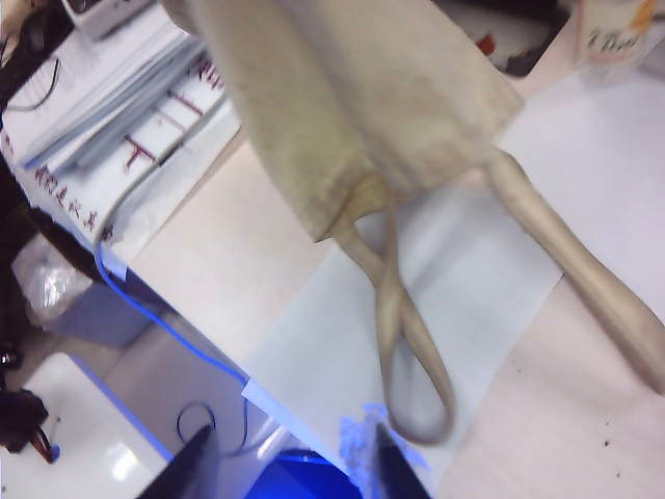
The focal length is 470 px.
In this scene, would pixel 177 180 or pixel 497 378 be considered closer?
pixel 497 378

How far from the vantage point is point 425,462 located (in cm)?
42.0

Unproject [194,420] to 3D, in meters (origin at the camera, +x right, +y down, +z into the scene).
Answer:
(-0.406, 0.488, 1.342)

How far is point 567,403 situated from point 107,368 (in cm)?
146.4

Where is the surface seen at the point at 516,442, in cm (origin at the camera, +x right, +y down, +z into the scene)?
(15.1, 16.5, 40.3)

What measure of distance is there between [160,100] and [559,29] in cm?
53.3

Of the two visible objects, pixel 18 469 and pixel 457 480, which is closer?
pixel 457 480

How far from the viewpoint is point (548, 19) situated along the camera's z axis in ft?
1.878

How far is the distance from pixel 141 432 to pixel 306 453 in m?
0.687

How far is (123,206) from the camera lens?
0.650 m

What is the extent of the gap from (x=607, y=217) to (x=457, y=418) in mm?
236

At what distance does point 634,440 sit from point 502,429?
0.100 m

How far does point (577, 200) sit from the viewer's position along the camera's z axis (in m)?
0.467

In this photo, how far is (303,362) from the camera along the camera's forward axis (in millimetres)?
492

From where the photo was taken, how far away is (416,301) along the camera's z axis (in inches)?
18.85

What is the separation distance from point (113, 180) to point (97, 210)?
0.155ft

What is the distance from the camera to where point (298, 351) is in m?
0.498

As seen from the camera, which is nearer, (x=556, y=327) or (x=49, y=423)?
(x=556, y=327)

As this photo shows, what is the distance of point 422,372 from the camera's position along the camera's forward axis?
45.0 centimetres

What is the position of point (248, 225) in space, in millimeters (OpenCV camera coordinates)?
(-111, -28, 584)

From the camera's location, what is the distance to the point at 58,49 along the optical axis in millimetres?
747
